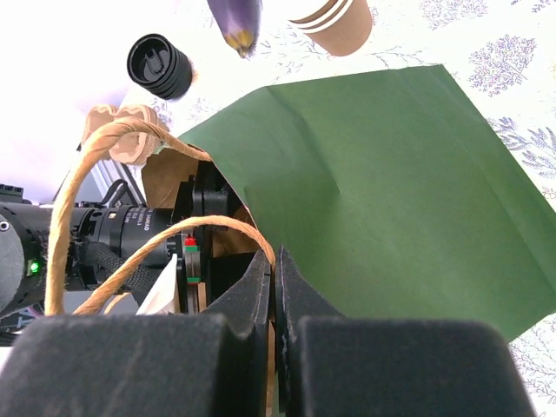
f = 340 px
Operator: How far is point 482,190 from where the picture was taken?
a) 304mm
b) 88mm
c) 564mm
d) 164mm
Robot: a
Operator: Can you measure point 10,190 to point 194,247?
a) 77mm
b) 42mm
c) 256mm
d) 140mm
Robot: d
Operator: From where this photo was taken, how far away is point 194,247?
a) 94mm
b) 190mm
Robot: b
Operator: What's the z-distance of point 253,36 from the camera?
a) 517mm
b) 175mm
c) 301mm
d) 887mm
Robot: a
Operator: dist point 253,36 to point 340,39?
a) 316mm
b) 550mm
c) 104mm
d) 182mm
Robot: d
Operator: Which object lies further away from the lens, point 186,90 or point 340,39?
a) point 186,90
b) point 340,39
Robot: a
Operator: how far away is point 10,190 from the camera in this shot
a) 362mm
b) 225mm
Robot: b
